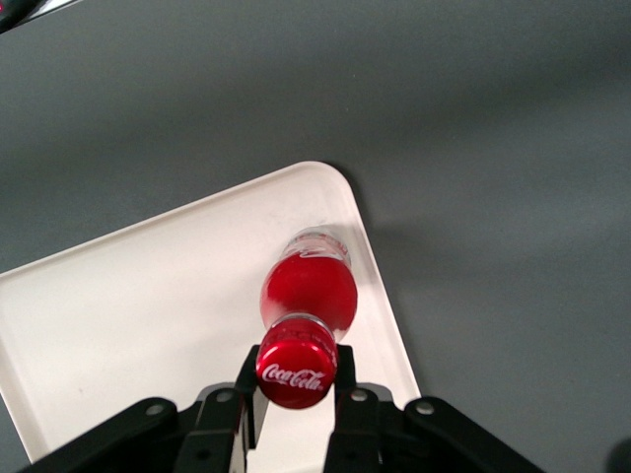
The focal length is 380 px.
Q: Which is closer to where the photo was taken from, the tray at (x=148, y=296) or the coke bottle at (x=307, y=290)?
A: The coke bottle.
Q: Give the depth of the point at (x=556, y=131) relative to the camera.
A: 11.2 inches.
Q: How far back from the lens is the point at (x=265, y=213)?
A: 12.3 inches.
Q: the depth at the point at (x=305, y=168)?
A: 12.0 inches.
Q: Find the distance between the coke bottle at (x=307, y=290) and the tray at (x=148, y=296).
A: 8.5 inches.
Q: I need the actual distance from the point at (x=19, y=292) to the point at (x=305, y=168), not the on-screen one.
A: 11.3 inches.
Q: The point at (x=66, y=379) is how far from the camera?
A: 13.8 inches.
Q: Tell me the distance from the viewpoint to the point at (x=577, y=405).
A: 12.2 inches.
